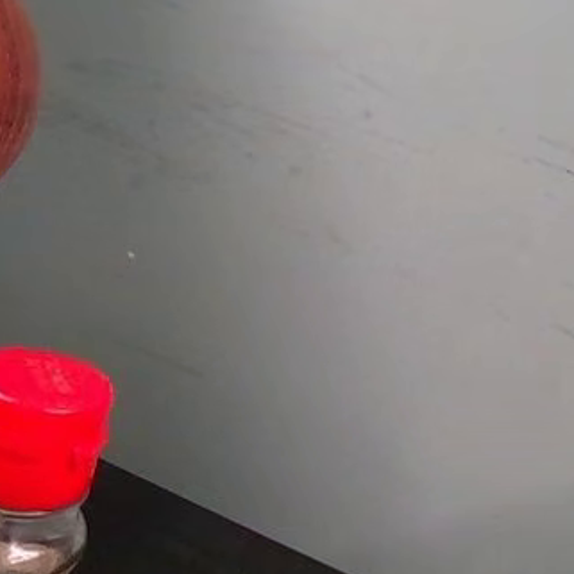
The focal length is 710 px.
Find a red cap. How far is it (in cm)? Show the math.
Location: (29, 435)
Opposite edges: (16, 509), (42, 351)
Span in pixels = sqrt((42 - 16)**2 + (509 - 351)**2) = 160 px
Real span ~ 3.4 cm
Depth = focal length * real span / span in pixels = 710 * 3.4 / 160 = 15.1 cm
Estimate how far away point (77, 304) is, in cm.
74.3
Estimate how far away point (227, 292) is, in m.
0.705
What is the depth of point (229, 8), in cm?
63.6
